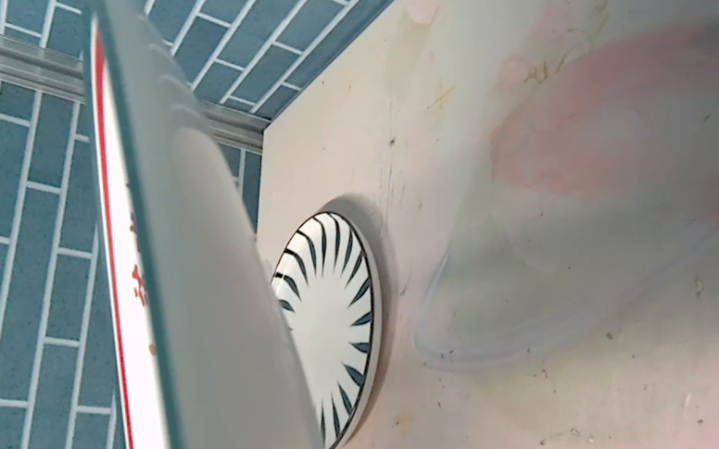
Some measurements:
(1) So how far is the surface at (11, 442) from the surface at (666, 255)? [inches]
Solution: 24 inches
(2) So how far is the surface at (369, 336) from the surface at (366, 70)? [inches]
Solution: 9 inches
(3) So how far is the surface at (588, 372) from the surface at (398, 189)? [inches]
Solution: 9 inches
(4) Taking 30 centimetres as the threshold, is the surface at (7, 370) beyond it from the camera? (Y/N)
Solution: Y
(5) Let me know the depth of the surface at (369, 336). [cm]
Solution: 48 centimetres
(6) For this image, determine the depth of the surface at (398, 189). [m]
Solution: 0.50 metres
